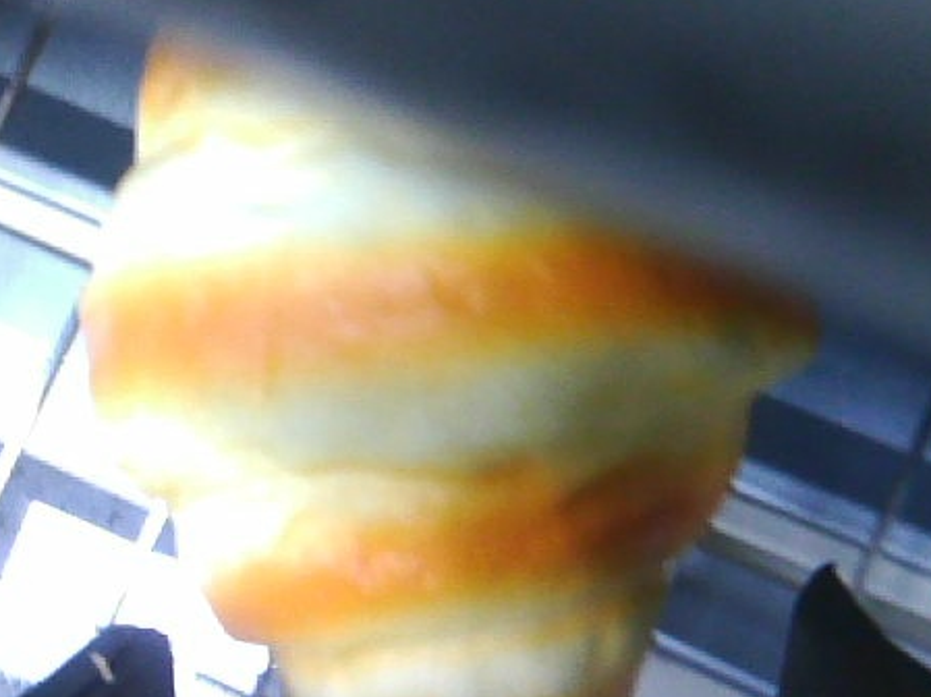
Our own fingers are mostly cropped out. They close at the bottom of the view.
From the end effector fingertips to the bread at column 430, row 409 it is 4 cm.
